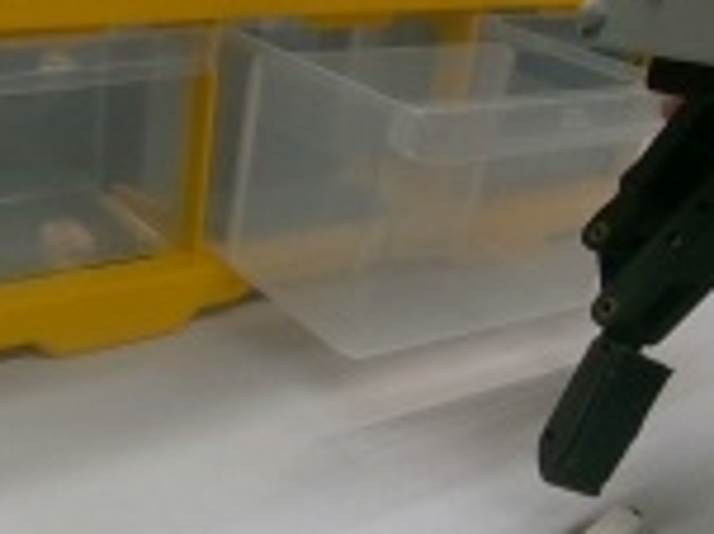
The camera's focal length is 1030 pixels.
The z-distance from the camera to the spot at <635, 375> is 28.1 cm.
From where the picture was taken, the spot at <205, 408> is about 31.9 cm away.
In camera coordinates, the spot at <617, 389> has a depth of 27.9 cm.
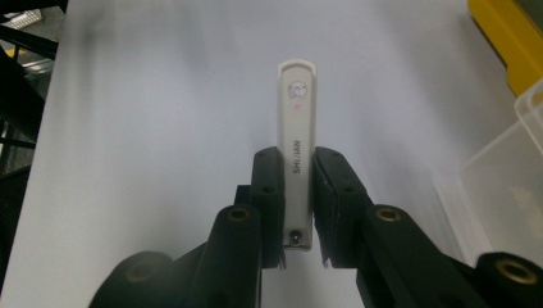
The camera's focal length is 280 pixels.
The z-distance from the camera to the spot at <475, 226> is 15.7 cm.
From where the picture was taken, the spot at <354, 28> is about 22.9 cm away.
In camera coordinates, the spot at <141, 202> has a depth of 18.7 cm.
